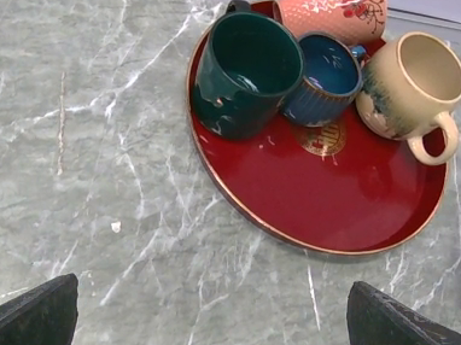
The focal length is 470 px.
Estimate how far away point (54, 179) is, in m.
0.40
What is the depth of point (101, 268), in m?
0.39
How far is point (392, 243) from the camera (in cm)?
47.0
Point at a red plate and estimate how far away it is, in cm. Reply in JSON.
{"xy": [334, 188], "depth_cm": 48.9}
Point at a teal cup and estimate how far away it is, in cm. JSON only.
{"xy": [251, 62], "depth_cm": 45.8}
